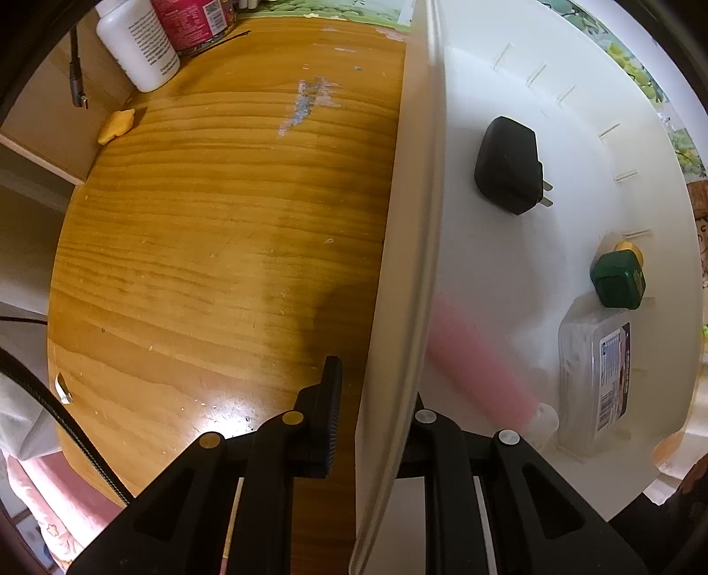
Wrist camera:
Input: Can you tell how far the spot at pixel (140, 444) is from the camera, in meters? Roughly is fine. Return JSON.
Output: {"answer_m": 0.22}
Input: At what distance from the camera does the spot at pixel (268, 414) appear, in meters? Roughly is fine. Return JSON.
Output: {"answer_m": 0.24}
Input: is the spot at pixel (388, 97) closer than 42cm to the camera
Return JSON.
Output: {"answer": true}
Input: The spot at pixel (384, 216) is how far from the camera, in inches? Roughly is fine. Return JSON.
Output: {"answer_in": 10}
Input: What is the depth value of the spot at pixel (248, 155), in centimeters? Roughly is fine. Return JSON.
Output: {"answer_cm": 25}
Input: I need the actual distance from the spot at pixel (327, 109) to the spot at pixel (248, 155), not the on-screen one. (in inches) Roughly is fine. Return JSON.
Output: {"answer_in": 4}
